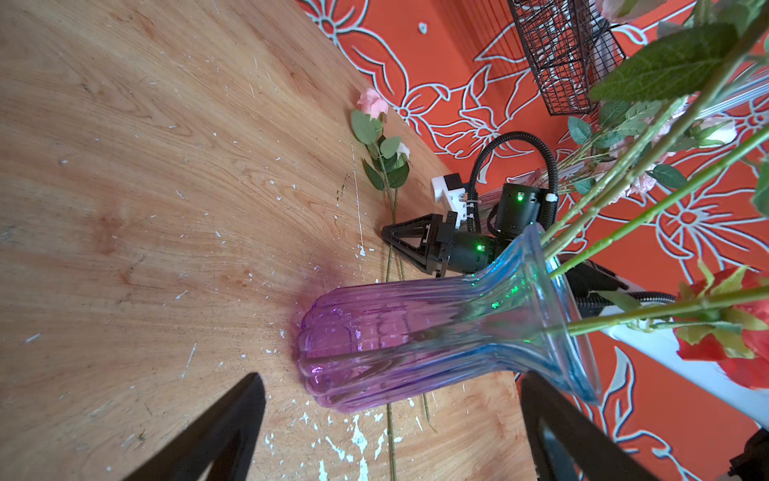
If the pink bloom at pixel (372,104) and the vase at pixel (391,341) were slid sideways until both sat on one line of sight from the camera, which would be hidden behind the other, the pink bloom at pixel (372,104) or the vase at pixel (391,341)?
the pink bloom
If a level laser beam moves downward across the image from its top, which of the vase at pixel (391,341) or the pink bloom at pixel (372,104) does it cross first?
the pink bloom
